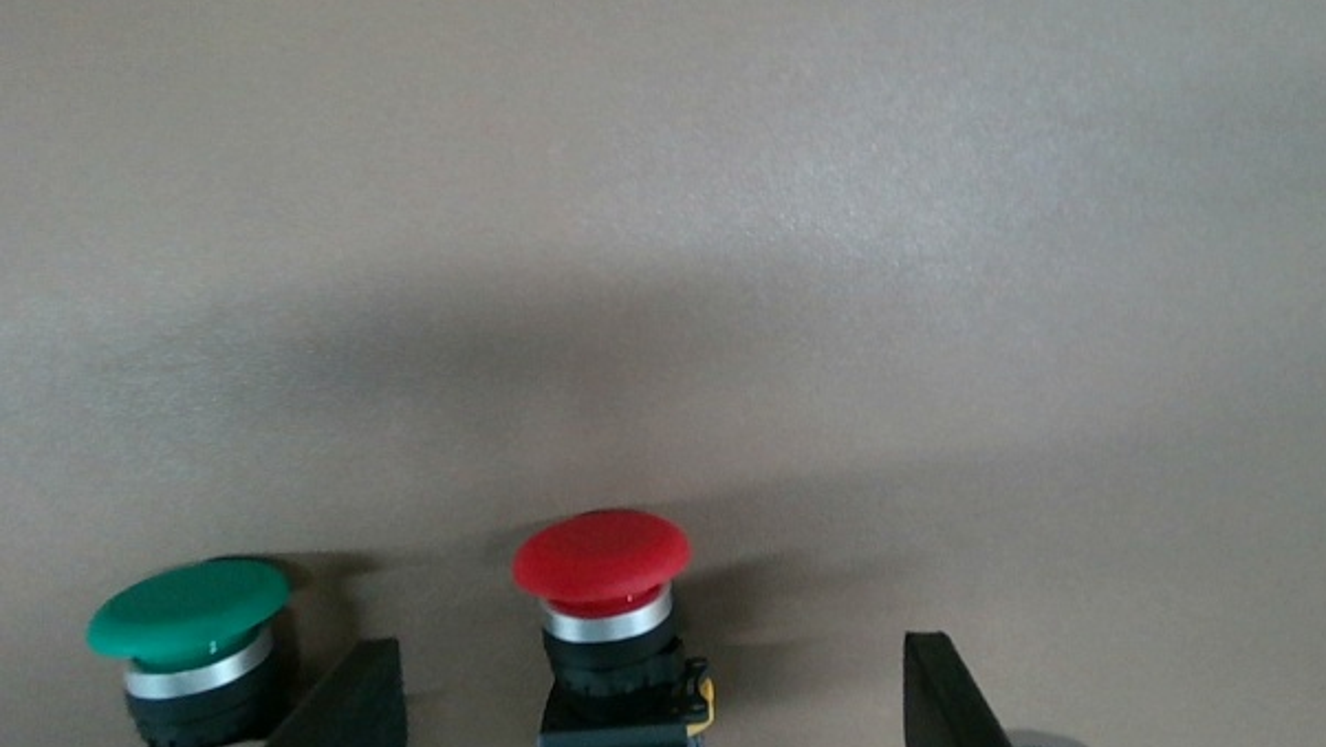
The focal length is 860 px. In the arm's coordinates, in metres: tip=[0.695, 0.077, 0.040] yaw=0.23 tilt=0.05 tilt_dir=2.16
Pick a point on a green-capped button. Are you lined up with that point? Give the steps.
Green-capped button: at (192, 613)
Spot straight below the gripper: (660, 614)
Gap right in the picture ≈ -0.102 m
Gap up in the picture ≈ 0.000 m
Picture right, in the arm's axes = (cos(yaw), sin(yaw)) = (cos(0.23), sin(0.23)) = (0.974, 0.228)
Picture up, in the arm's axes = (-sin(yaw), cos(yaw)) = (-0.228, 0.974)
Move = gap right × picture right + gap up × picture up = -0.102 × (0.974, 0.228) + 0.000 × (-0.228, 0.974) = (-0.099, -0.023) m
Goal = tip + move = (0.695, 0.077) + (-0.099, -0.023) = (0.596, 0.054) m
Length of the move = √((-0.099)² + (-0.023)²) = 0.102 m
Lined up (within 0.02 m)? 0.102 ≥ 0.02, so no
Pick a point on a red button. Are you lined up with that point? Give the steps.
Red button: at (600, 563)
Spot straight below the gripper: (660, 614)
Gap right in the picture ≈ -0.013 m
Gap up in the picture ≈ 0.011 m
Picture right, in the arm's axes = (cos(yaw), sin(yaw)) = (cos(0.23), sin(0.23)) = (0.974, 0.228)
Picture up, in the arm's axes = (-sin(yaw), cos(yaw)) = (-0.228, 0.974)
Move = gap right × picture right + gap up × picture up = -0.013 × (0.974, 0.228) + 0.011 × (-0.228, 0.974) = (-0.015, 0.008) m
Goal = tip + move = (0.695, 0.077) + (-0.015, 0.008) = (0.680, 0.085) m
Length of the move = √((-0.015)² + 0.008²) = 0.017 m
Lined up (within 0.02 m)? 0.017 < 0.02, so yes
